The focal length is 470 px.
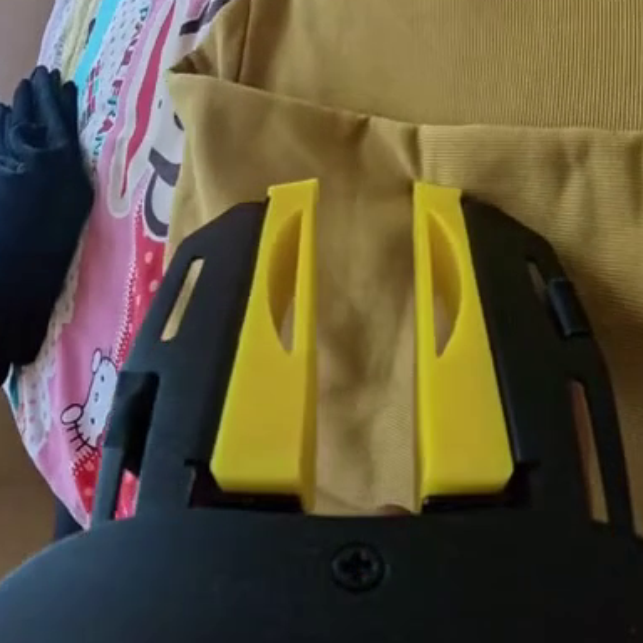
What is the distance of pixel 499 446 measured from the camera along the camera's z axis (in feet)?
0.222

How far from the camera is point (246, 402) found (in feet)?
0.246

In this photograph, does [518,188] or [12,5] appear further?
[12,5]

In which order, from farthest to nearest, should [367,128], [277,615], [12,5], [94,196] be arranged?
[12,5] → [94,196] → [367,128] → [277,615]

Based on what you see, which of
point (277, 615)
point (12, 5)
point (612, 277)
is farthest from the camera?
point (12, 5)

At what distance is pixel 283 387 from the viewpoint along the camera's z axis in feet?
0.251

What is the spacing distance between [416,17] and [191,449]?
0.577 ft

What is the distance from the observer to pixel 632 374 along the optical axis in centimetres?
11.7

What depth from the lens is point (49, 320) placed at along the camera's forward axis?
1.561 ft

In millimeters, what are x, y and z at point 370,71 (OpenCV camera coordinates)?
(20, -105, 177)

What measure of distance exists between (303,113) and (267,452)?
0.532 feet

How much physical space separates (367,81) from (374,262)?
79 millimetres

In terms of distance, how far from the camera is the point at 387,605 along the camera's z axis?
0.049 metres

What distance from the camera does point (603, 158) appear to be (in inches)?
4.64

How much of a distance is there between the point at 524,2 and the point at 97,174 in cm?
40.1

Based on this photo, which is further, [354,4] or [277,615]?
[354,4]

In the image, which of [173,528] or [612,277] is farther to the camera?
[612,277]

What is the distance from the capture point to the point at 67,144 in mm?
407

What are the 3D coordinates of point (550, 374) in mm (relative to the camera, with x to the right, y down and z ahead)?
(38, 10, 74)

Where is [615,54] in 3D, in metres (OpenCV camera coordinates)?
(0.094, -0.080, 0.113)

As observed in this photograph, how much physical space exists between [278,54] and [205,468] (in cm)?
21.3

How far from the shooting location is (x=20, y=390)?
51.0 centimetres

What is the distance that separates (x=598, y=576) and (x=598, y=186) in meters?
0.112
